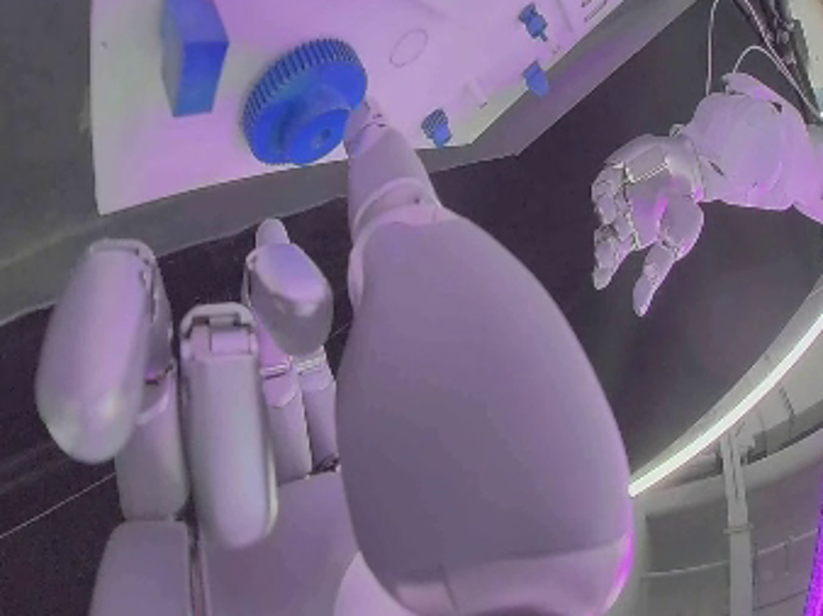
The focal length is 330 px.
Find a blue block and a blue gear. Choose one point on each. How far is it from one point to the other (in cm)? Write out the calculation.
Blue block: at (196, 42), depth ~ 6.5 cm
Blue gear: at (300, 105), depth ~ 13.2 cm
Difference across the image ~ 1.8 cm
Depth difference = 13.2 - 6.5 = 6.7 cm
Total distance = sqrt(difference across the image**2 + depth difference**2) = sqrt(1.8**2 + 6.7**2) = 6.9 cm
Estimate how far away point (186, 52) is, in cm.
6.5
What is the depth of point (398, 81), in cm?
18.9
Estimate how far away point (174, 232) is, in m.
0.186
